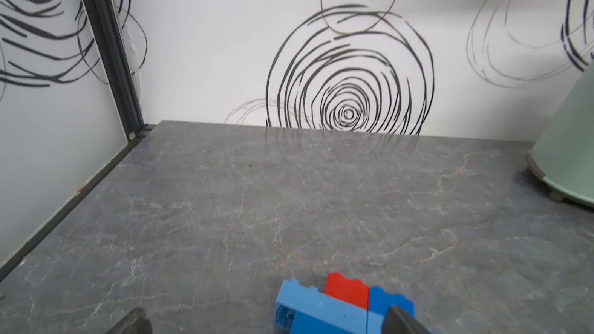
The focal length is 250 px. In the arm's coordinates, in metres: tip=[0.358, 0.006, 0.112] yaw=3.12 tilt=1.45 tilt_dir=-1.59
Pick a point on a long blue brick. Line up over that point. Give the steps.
Long blue brick: at (321, 314)
Spot straight below the gripper: below the picture
Error right in the picture ≈ 0.040 m
Error up in the picture ≈ 0.043 m
Picture right, in the arm's axes = (cos(yaw), sin(yaw)) = (cos(3.12), sin(3.12)) = (-1.000, 0.022)
Picture up, in the arm's axes = (-sin(yaw), cos(yaw)) = (-0.022, -1.000)
Move = error right · picture right + error up · picture up = 0.040 · (-1.000, 0.022) + 0.043 · (-0.022, -1.000) = (-0.041, -0.042) m
Target = tip + move = (0.358, 0.006) + (-0.041, -0.042) = (0.317, -0.036) m
Distance to move = √((-0.041)² + (-0.042)²) = 0.059 m
Lined up already (within 0.02 m)? 0.059 ≥ 0.02, so no
